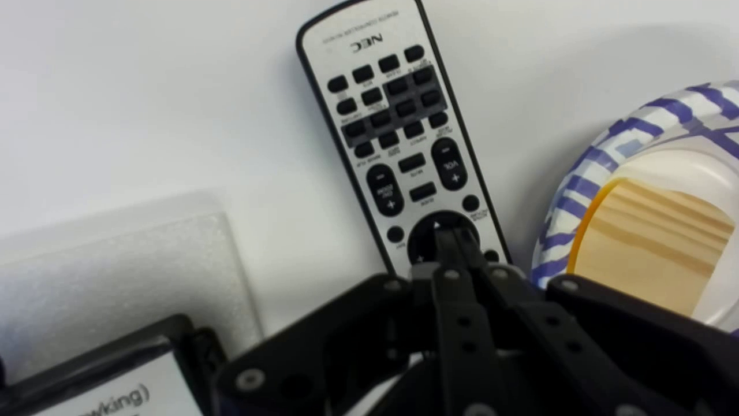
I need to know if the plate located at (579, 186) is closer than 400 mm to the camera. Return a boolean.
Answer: true
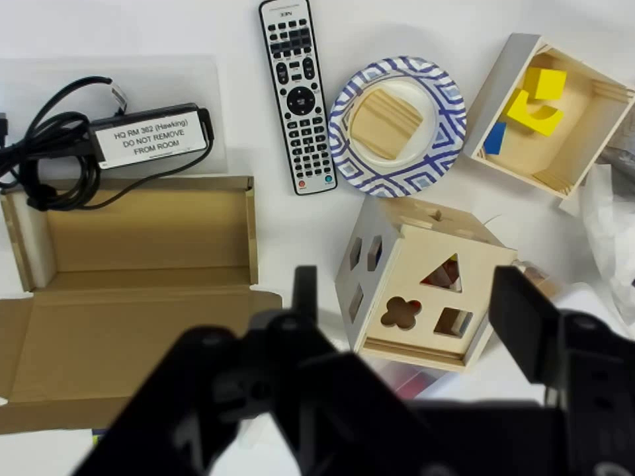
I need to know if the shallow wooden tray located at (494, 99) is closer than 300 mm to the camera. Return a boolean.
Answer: false
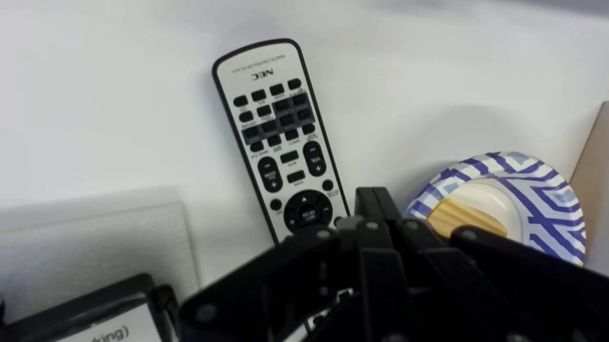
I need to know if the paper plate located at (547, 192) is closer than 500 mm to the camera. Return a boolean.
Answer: true
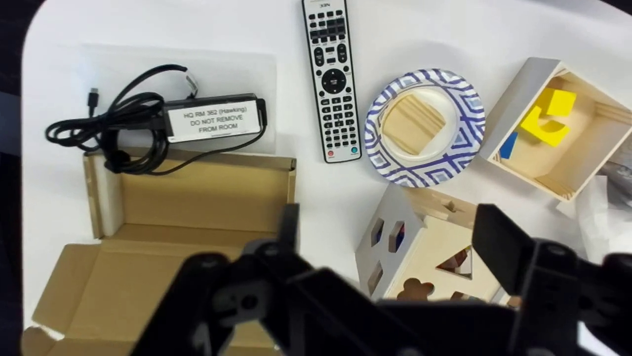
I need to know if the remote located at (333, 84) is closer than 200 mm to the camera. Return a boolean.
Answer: false
